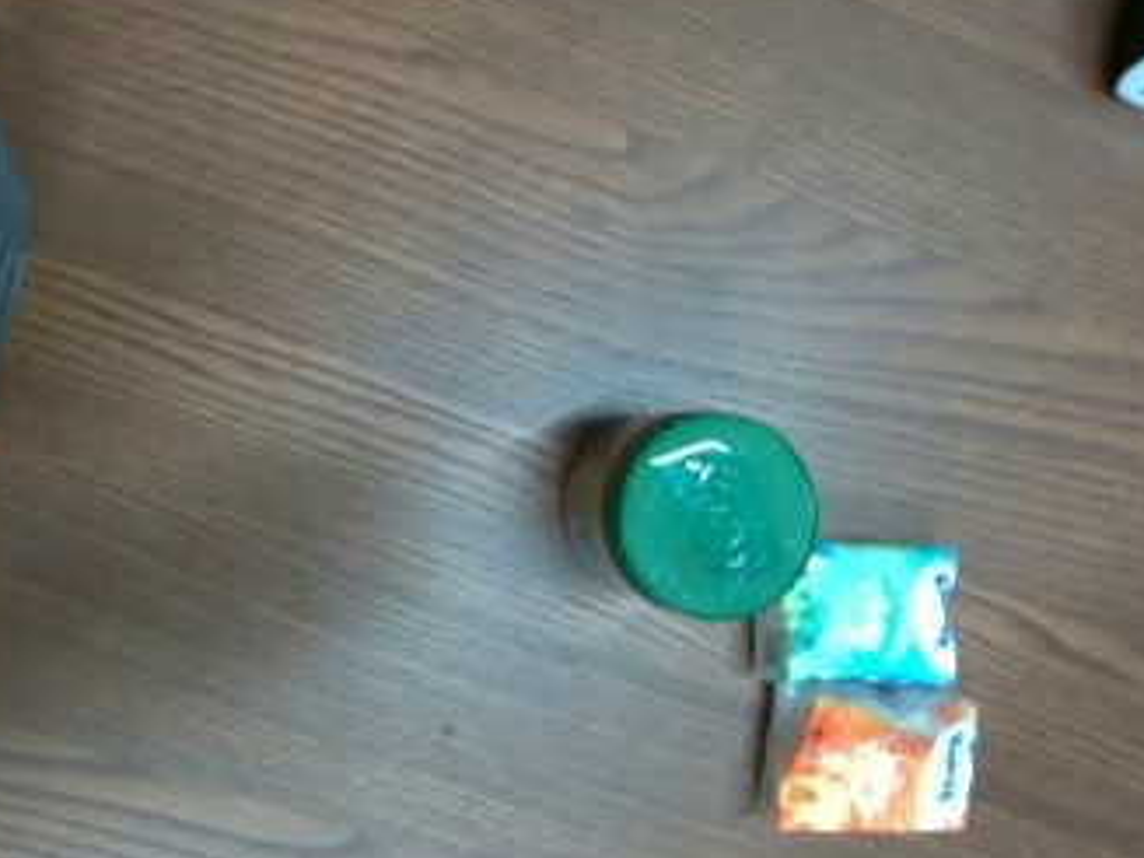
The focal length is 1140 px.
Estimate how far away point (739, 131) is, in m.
0.45
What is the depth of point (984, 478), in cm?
46.0
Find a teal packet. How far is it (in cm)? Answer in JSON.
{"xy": [851, 625], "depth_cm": 41.6}
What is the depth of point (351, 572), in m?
0.42
